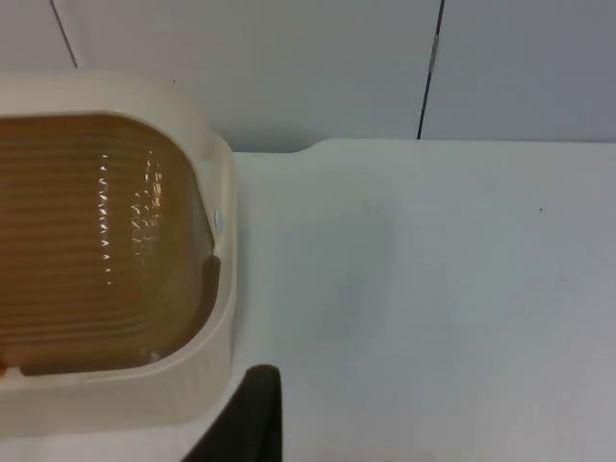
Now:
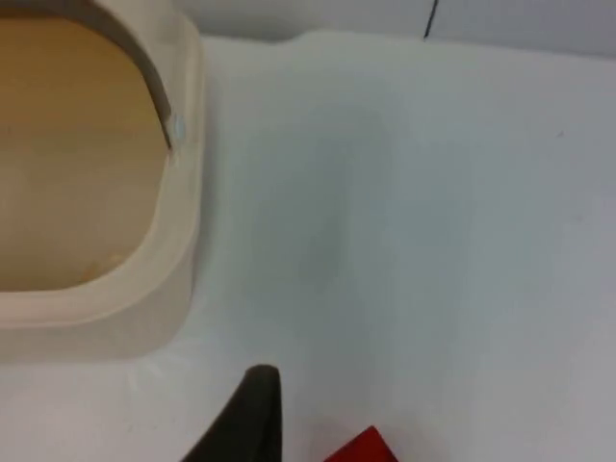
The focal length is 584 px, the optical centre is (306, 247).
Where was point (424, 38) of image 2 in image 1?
[417, 139]
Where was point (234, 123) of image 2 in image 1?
[261, 219]
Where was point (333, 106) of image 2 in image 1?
[344, 199]
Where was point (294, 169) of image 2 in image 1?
[313, 253]
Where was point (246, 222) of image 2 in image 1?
[275, 300]
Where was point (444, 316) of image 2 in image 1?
[454, 370]
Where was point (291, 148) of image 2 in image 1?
[310, 236]
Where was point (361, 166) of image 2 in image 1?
[371, 246]
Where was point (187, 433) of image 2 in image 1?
out of view
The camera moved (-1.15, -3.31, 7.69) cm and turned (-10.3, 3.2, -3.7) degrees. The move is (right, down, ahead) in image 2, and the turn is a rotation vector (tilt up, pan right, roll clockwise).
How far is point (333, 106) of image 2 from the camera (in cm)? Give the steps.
In image 1: (344, 199)
Lens distortion: small
Without the rotation = (344, 199) rotated by (10.3, -3.2, 3.7) degrees = (319, 92)
Parallax in x = 319 - 333 = -14 px
Pixels from centre = 319 - 306 = 13 px
Depth = (focal length * move right - pixels from centre * move ahead) / parallax = (584 * (-1.15) - 13 * 7.69) / (-14) = (-671.6 - 99.97) / (-14) = -771.57 / (-14) = 55.1 cm
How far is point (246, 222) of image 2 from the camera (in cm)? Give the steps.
In image 1: (275, 300)
Lens distortion: small
Without the rotation = (275, 300) rotated by (10.3, -3.2, 3.7) degrees = (242, 192)
Parallax in y = 192 - 222 = -30 px
Pixels from centre = 192 - 247 = -55 px
Depth = (focal length * move down - pixels from centre * move ahead) / parallax = (584 * (-3.31) - (-55) * 7.69) / (-30) = (-1933.04 - (-422.95)) / (-30) = -1510.09 / (-30) = 50.3 cm
